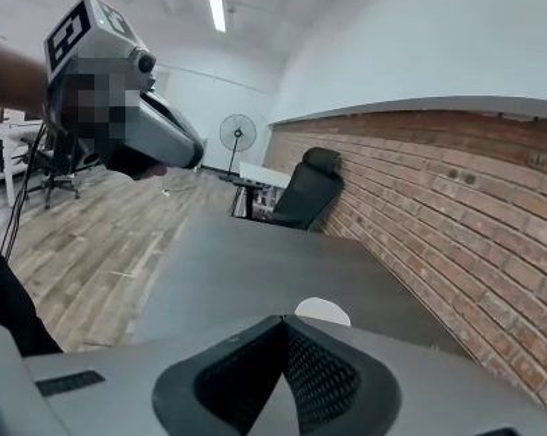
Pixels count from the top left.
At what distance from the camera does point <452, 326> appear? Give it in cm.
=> approximately 44.4 centimeters
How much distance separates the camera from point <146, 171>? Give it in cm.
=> approximately 19.2 centimeters
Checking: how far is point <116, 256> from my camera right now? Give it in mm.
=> approximately 1370 millimeters
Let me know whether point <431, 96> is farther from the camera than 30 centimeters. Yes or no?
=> yes
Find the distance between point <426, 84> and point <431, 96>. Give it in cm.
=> approximately 6.9 centimeters
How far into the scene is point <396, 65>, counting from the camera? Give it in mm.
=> approximately 693 millimeters
